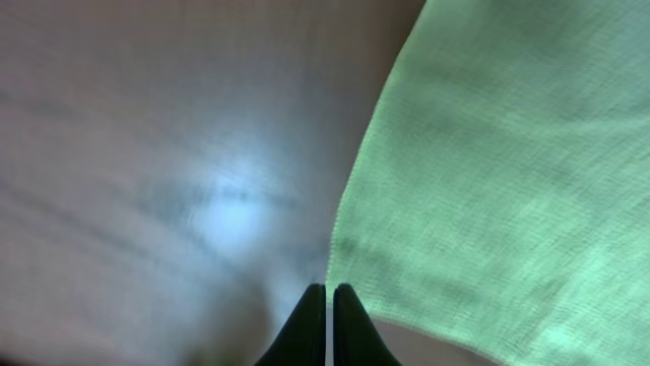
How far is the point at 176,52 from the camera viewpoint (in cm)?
18.5

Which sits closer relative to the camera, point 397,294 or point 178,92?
point 178,92

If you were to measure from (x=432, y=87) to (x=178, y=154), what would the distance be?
15.4cm

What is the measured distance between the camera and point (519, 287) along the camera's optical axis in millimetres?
212

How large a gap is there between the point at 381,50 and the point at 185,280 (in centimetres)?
19.1

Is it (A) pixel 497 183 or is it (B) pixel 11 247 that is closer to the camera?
(A) pixel 497 183

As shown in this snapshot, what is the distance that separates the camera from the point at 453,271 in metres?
0.21

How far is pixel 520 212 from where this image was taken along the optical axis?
0.20 metres

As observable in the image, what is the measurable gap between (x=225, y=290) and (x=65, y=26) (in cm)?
18.3

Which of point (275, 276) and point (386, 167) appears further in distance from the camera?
point (275, 276)

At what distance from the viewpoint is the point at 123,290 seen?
226mm

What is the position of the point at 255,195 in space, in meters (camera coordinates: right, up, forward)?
(-0.045, -0.007, 0.204)

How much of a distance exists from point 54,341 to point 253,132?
0.718ft

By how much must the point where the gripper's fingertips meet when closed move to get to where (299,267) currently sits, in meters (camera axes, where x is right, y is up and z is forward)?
(-0.018, -0.021, 0.120)

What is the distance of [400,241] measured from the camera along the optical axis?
20.8 cm

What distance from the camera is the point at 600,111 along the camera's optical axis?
18.2 cm

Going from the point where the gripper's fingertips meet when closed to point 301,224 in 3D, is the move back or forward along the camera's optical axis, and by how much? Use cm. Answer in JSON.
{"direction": "forward", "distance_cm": 11.2}

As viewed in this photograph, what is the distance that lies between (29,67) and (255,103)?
13.4cm

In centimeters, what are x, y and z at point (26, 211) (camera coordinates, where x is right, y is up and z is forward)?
(-19.8, -1.9, 21.4)

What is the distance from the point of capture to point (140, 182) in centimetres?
20.5

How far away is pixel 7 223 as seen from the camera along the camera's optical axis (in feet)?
0.71

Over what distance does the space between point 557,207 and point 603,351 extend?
11.2 cm

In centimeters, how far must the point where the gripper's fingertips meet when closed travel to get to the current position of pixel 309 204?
11.1

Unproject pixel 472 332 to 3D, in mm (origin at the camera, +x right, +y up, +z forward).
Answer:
(98, -101, 222)

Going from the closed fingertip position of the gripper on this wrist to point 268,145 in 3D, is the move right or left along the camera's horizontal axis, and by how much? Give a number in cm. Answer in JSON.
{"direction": "left", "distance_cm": 3.4}
